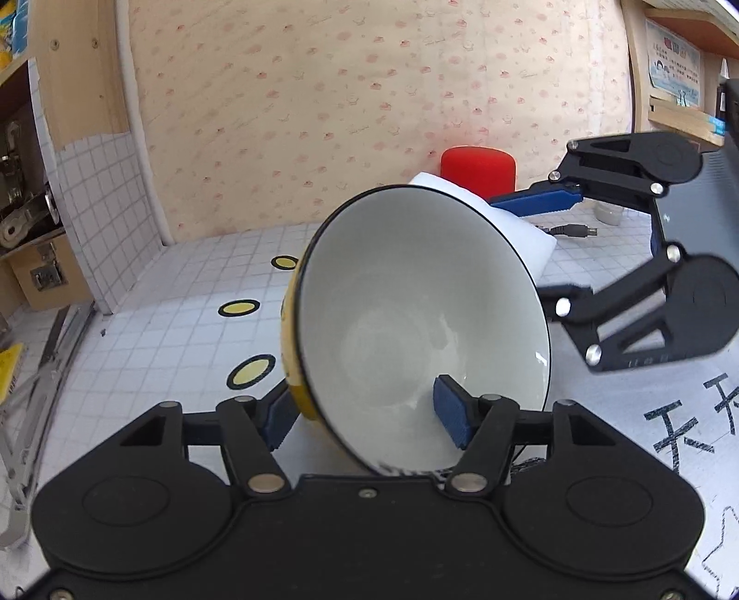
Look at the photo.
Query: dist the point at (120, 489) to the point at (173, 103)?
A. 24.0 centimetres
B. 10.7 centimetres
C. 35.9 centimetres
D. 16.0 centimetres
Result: C
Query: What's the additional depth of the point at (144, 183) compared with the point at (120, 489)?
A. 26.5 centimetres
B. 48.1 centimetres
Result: A
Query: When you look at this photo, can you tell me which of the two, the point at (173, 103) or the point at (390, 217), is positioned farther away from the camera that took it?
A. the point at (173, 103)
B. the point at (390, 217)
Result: A
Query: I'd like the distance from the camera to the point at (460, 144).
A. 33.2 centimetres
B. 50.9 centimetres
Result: A
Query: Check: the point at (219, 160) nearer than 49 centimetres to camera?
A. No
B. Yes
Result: B
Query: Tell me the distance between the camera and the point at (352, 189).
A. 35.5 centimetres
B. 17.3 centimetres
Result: A
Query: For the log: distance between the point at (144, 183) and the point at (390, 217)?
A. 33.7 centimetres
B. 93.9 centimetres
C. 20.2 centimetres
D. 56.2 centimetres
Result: A
